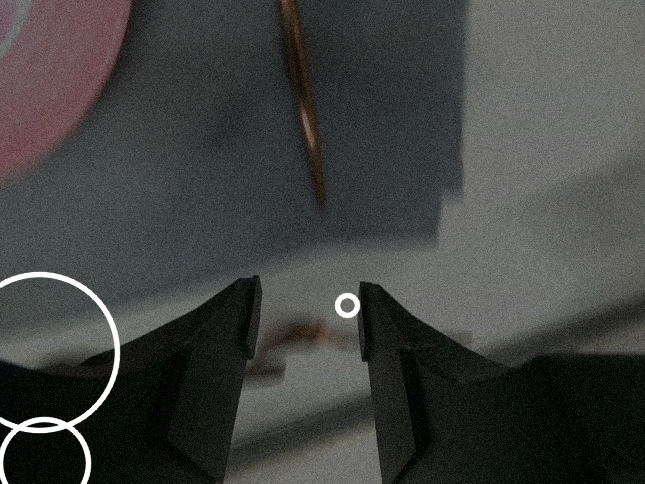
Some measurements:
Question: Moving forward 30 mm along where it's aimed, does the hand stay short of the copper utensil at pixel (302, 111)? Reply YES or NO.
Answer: YES

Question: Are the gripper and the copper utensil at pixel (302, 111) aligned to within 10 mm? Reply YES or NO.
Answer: NO

